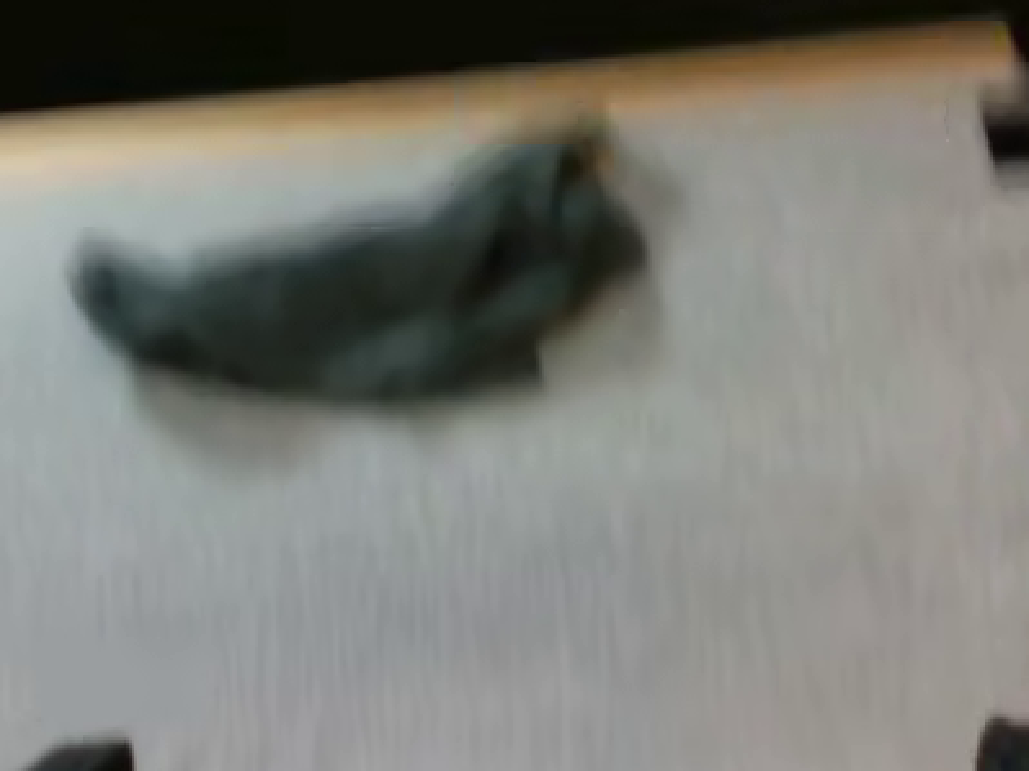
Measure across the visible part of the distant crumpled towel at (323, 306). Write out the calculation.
Real span ≈ 22.5 cm
Opposite edges: (126, 354), (635, 231)
Span in pixels = √((635 − 126)² + (354 − 231)²) = 524 px
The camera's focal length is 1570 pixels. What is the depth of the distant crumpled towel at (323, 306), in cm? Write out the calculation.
Depth = focal length × real span ÷ span in pixels = 1570 × 22.5 ÷ 524 = 67.4 cm
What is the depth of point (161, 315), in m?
0.639
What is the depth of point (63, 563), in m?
0.566
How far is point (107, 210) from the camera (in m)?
0.767
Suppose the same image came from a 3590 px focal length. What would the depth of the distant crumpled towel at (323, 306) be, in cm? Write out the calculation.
Depth = focal length × real span ÷ span in pixels = 3590 × 22.5 ÷ 524 = 154.2 cm
